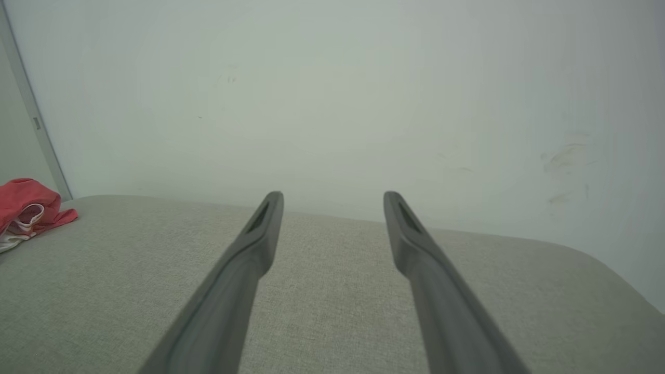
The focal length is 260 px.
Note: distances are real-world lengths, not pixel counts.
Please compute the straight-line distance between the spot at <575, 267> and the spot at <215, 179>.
30.8 inches
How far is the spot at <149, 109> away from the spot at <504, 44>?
33.2 inches
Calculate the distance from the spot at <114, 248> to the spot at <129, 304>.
5.6 inches
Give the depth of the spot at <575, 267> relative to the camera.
14.2 inches
